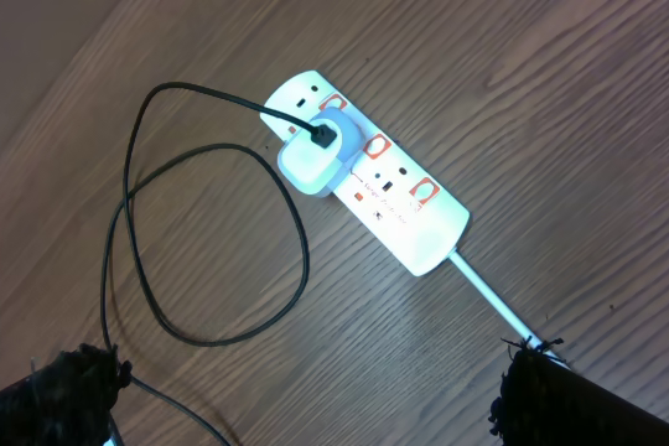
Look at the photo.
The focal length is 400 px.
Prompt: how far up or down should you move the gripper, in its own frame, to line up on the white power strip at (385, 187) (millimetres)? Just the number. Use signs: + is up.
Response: -39

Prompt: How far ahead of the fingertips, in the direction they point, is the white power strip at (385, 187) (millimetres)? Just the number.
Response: 233

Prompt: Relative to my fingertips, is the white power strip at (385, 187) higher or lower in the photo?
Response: higher

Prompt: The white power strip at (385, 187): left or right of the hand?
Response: right

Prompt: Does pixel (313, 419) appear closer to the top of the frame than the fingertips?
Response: no

